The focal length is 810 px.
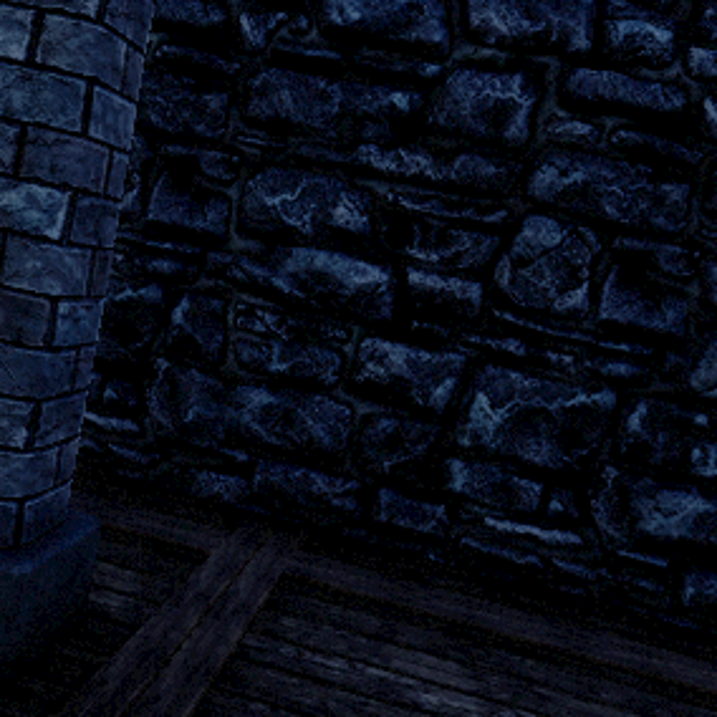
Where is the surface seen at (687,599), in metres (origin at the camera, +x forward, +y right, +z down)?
(3.97, 1.60, 1.18)

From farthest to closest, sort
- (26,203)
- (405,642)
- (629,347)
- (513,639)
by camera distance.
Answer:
(629,347) > (513,639) > (405,642) > (26,203)

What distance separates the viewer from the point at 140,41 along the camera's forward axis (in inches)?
95.8

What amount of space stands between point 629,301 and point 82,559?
2827 mm

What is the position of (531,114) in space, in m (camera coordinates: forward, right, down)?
(4.11, 0.86, -1.22)

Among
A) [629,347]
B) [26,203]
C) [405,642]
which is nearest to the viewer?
[26,203]

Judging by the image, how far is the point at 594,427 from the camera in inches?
159

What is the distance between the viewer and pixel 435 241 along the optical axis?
4.17m

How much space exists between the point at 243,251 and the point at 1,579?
2332mm

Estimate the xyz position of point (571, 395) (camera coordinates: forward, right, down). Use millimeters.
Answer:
(4008, 1040, 185)

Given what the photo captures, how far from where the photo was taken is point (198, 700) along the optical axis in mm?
2446

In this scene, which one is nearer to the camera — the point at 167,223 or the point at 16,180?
the point at 16,180

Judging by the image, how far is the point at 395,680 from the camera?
2.91 m

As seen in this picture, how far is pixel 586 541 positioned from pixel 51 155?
10.2 feet

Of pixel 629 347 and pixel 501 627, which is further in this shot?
pixel 629 347

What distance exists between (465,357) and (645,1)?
2087 mm

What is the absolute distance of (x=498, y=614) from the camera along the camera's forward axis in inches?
144

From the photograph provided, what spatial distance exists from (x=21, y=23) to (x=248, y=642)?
2.16 m

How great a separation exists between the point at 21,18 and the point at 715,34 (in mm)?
3458

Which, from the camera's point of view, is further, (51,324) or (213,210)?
(213,210)

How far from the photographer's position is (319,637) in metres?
3.11

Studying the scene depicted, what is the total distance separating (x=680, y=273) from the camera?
4043mm

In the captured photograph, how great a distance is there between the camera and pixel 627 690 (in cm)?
328
